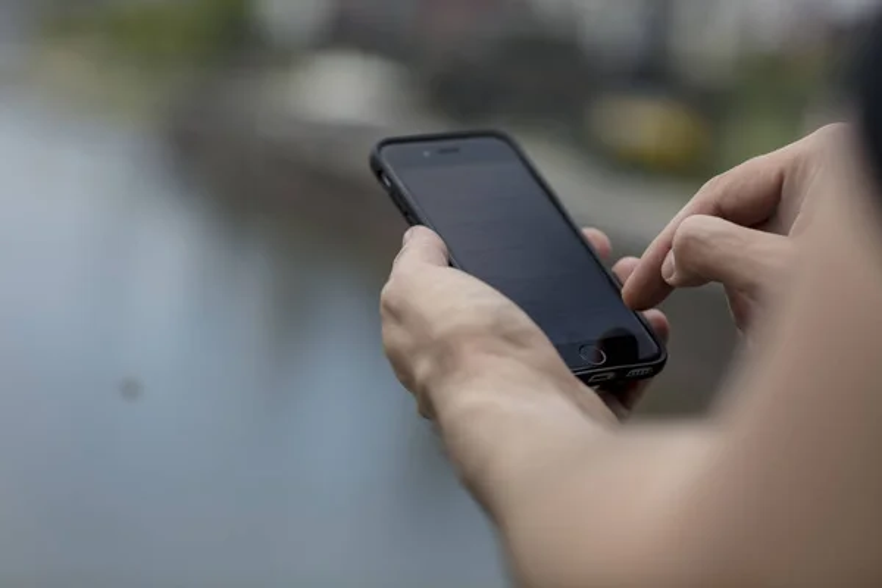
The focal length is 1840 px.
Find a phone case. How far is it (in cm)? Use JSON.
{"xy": [418, 218], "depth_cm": 79.4}
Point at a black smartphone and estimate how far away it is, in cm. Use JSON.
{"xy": [521, 246], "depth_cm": 79.7}
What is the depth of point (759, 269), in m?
0.660
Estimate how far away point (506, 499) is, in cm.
55.0
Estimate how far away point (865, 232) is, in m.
0.479
